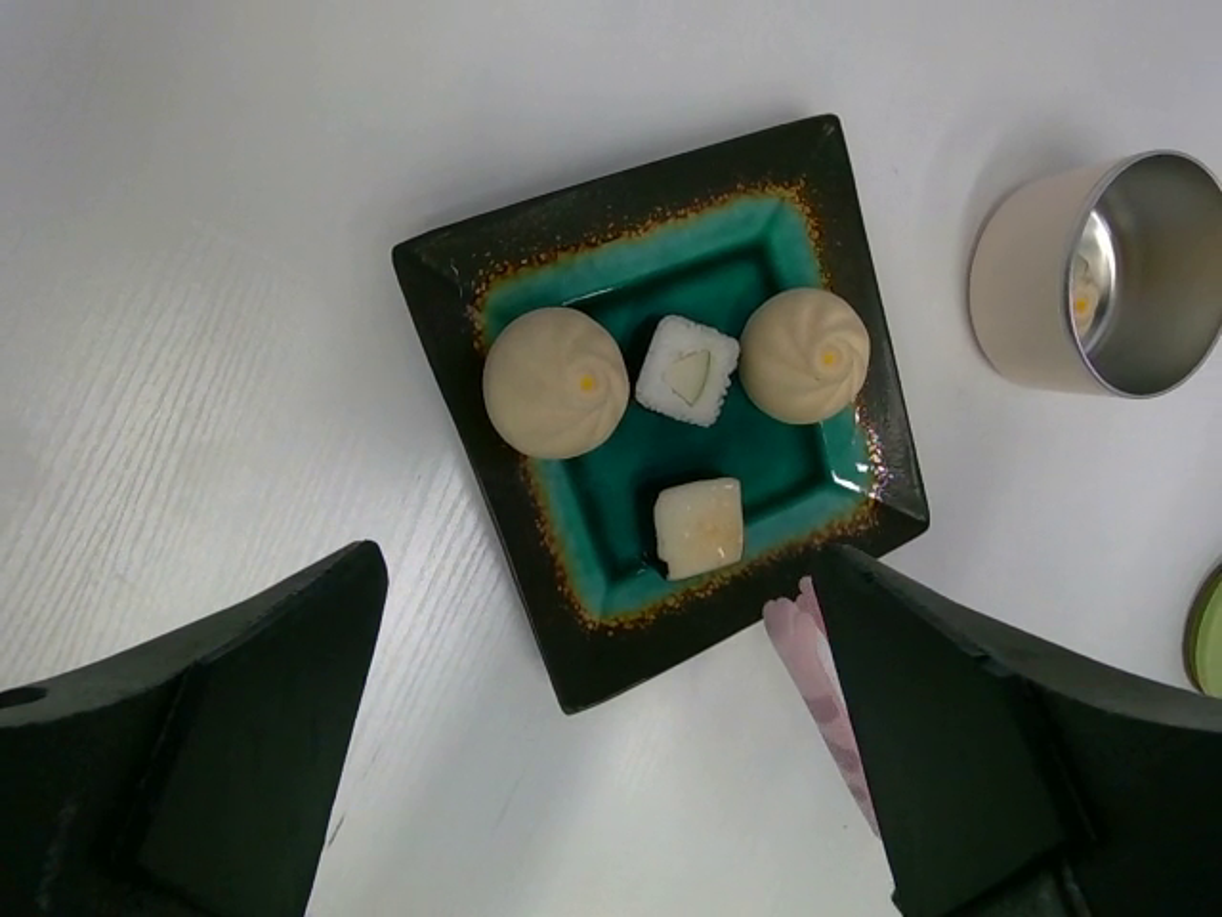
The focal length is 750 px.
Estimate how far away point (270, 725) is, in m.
0.099
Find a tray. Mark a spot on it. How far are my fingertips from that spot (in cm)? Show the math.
Where the fingertips would meet: at (604, 562), depth ≈ 14.9 cm
Tray: at (575, 660), depth ≈ 31.9 cm
Ahead = object depth - fingertip depth = 31.9 - 14.9 = 17.0 cm
Right of the fingertips ≈ -1.4 cm
Down from the fingertips ≈ 6.4 cm
Straight-line distance = √(ahead² + right² + down²) = √(17.0² + (-1.4)² + 6.4²) = 18.2 cm
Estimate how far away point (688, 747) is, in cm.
37.5
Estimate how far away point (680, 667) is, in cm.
36.6
